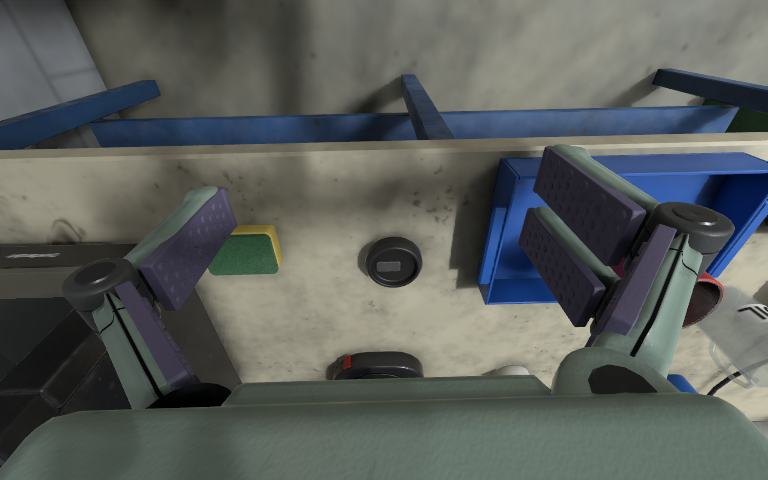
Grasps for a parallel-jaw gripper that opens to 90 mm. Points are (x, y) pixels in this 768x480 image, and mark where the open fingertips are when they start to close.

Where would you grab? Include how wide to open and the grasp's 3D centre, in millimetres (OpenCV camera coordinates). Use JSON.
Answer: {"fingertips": [[362, 258], [424, 253]], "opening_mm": 90, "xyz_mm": [14, 23, 466]}

